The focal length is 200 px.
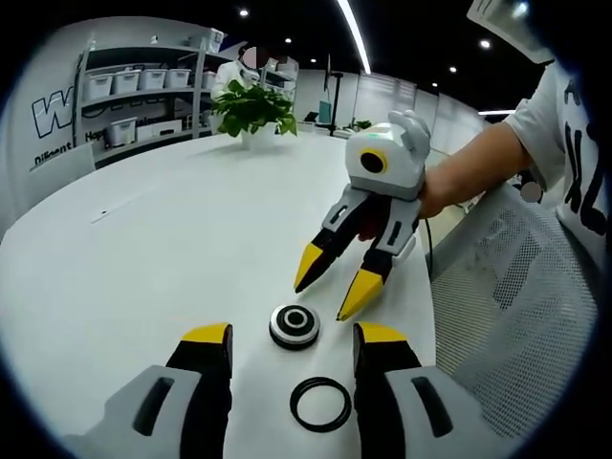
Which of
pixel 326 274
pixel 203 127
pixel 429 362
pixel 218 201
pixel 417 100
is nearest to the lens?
pixel 429 362

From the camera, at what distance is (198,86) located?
169.2 cm

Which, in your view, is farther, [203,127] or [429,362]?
[203,127]

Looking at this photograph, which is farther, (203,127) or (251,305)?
(203,127)

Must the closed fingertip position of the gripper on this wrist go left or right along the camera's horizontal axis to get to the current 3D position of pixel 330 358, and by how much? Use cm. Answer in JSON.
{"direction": "right", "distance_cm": 2.2}

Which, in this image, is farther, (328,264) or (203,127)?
(203,127)

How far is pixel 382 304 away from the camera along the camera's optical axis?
0.669 ft

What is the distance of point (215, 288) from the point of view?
0.194 metres

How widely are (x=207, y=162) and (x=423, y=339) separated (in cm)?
70.0

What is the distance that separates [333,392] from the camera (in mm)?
120

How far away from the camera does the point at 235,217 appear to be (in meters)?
0.318

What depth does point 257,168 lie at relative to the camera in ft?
1.844

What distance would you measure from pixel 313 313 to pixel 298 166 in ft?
1.753

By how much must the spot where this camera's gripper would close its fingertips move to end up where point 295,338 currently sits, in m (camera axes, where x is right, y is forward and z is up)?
(-0.007, 0.028, -0.025)

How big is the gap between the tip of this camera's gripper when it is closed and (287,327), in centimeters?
4.2

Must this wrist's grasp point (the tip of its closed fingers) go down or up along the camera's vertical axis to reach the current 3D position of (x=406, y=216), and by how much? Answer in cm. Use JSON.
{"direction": "up", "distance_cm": 7.3}

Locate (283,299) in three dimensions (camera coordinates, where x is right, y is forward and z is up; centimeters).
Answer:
(-1.7, 19.7, -6.8)

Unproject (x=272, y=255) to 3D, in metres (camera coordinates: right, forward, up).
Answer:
(-0.035, 0.252, -0.029)

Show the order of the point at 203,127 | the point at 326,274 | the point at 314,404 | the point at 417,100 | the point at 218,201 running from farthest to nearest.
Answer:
1. the point at 417,100
2. the point at 203,127
3. the point at 218,201
4. the point at 326,274
5. the point at 314,404

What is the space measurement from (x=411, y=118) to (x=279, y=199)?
292 mm

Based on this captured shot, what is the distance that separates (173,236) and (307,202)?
256mm

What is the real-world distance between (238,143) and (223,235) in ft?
2.620

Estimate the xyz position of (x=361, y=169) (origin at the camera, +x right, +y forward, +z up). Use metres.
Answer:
(0.059, 0.181, 0.060)

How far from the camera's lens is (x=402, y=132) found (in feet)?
0.495

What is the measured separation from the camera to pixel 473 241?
0.222 meters

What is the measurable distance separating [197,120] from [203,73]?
0.673 m

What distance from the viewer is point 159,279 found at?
0.186 meters
